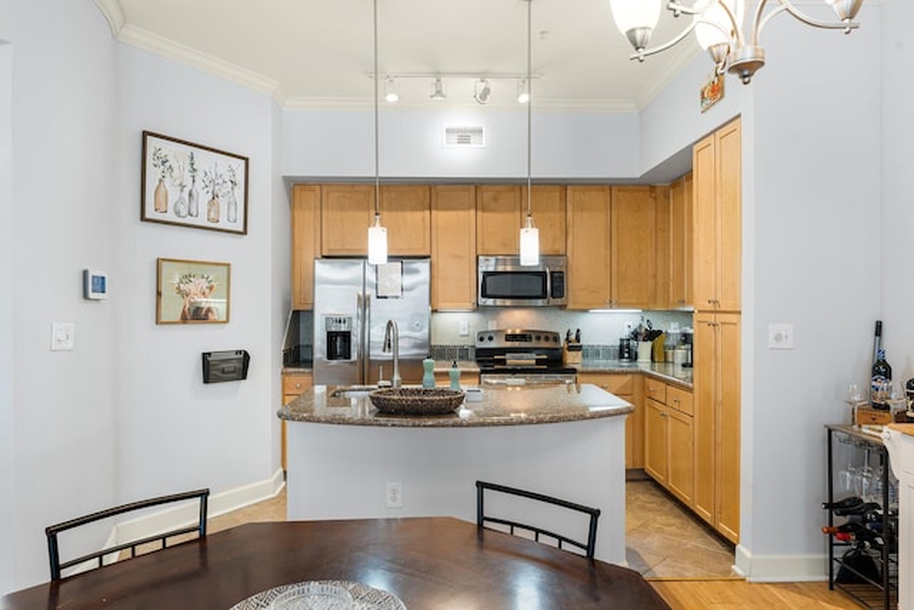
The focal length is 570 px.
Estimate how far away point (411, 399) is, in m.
2.36
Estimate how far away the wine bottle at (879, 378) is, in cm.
260.2
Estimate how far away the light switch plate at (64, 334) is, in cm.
253.3
